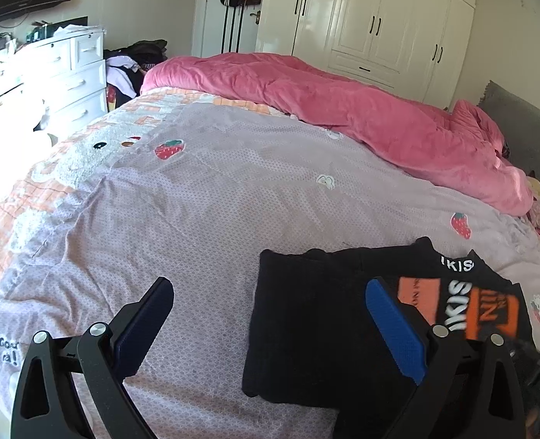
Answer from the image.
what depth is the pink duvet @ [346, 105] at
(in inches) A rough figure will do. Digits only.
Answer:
21
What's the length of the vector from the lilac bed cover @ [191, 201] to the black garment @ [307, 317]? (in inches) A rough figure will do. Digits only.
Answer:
8
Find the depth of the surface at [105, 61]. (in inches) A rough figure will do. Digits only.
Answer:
36
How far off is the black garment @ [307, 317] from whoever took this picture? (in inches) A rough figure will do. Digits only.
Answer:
8
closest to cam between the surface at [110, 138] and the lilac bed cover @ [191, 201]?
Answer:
lilac bed cover @ [191, 201]
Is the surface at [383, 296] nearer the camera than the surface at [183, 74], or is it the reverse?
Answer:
surface at [383, 296]
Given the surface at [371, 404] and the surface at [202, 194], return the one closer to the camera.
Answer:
surface at [371, 404]
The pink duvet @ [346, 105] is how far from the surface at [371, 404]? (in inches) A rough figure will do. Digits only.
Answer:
24
